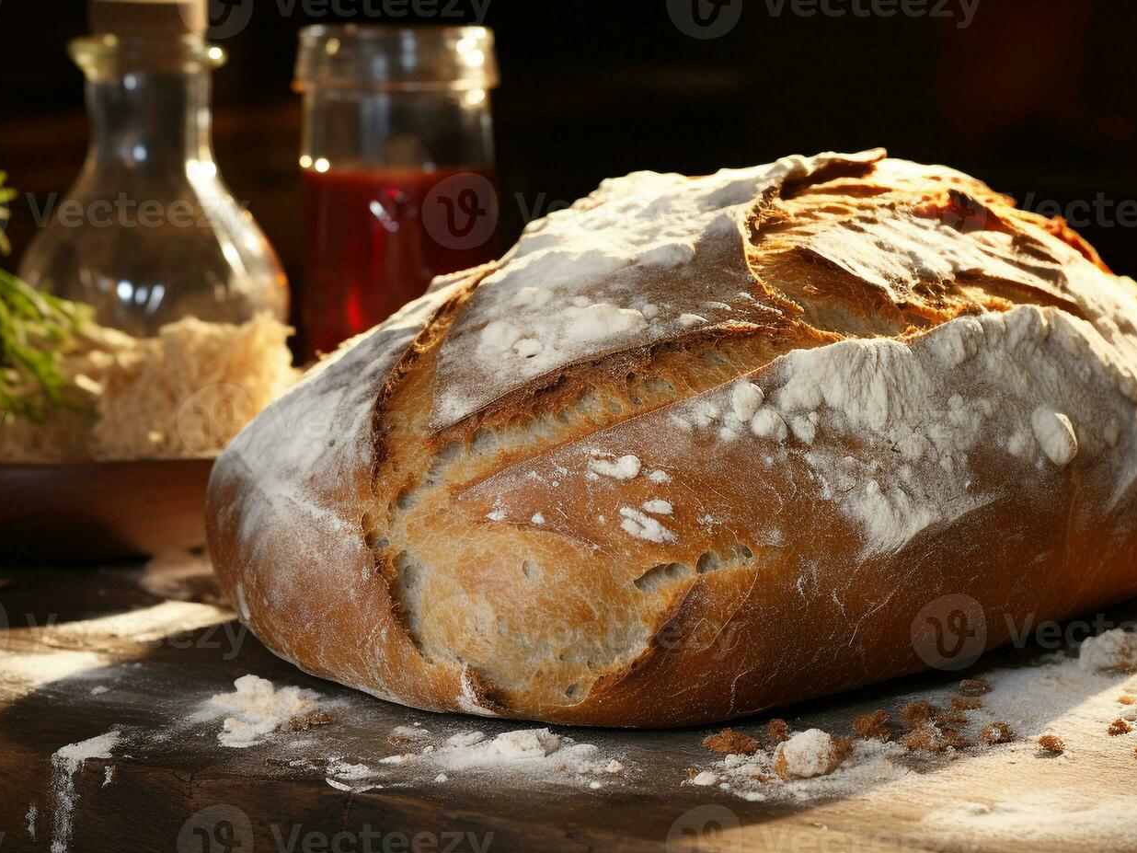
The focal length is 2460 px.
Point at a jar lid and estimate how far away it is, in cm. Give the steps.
Position in the image: (395, 57)
Opposite edges: (297, 57), (493, 57)
Span in the image = 493 − 297 = 196 px
Physical span ≈ 6.5 cm
Depth = focal length × physical span ÷ span in the image = 2460 × 6.5 ÷ 196 = 81.6 cm
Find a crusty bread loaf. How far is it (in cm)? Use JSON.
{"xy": [738, 452], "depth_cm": 64.7}
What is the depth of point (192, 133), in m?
0.846
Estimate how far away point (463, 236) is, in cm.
83.7
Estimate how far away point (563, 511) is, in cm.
64.4
